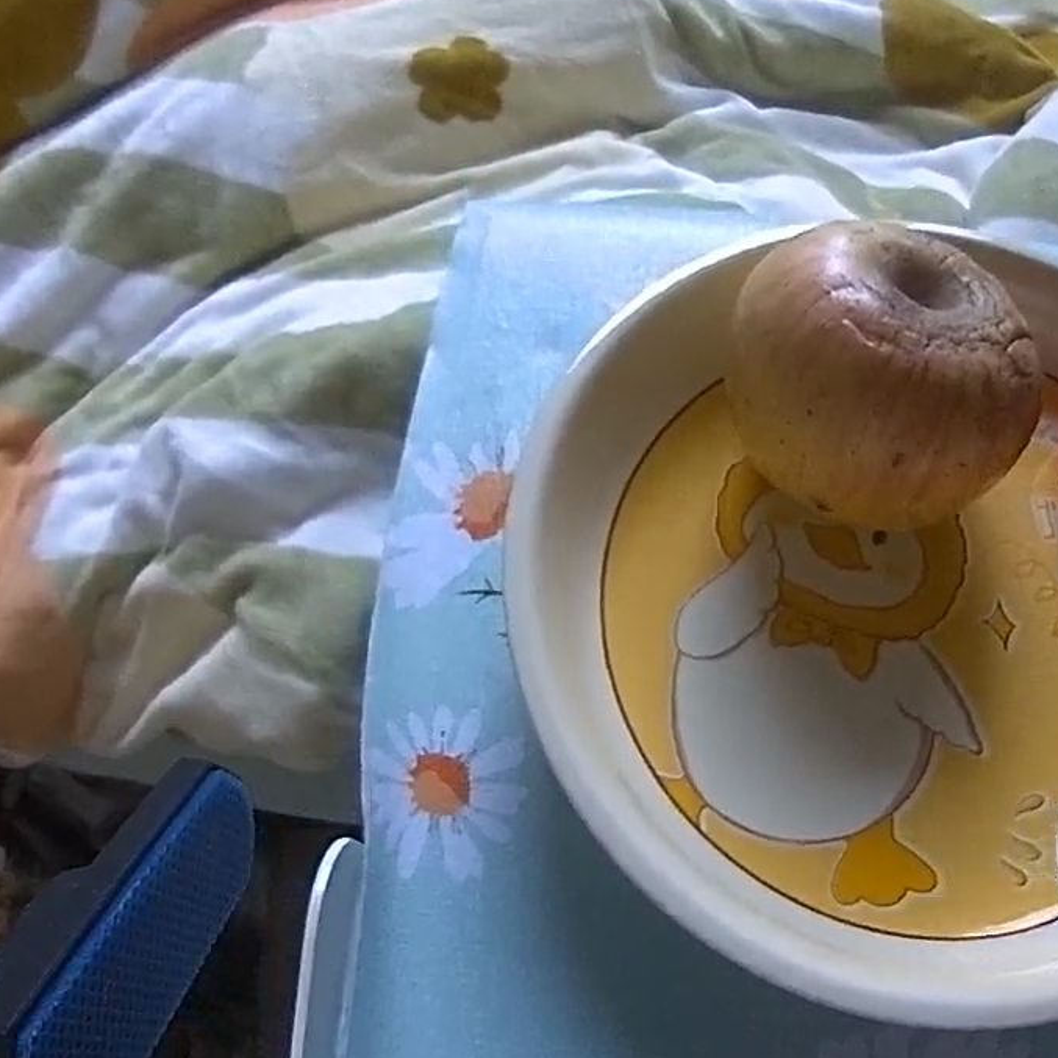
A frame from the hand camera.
Operator: If someone blew on the wrinkled brownish apple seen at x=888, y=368 from the side facing away from the middle of the photo, which way would it drift in the image, right or left?
(A) left
(B) right
Robot: A
Operator: Should a rope on the wrinkled brownish apple be pulled rightwards to centre it in the frame?
(A) no
(B) yes
Robot: A
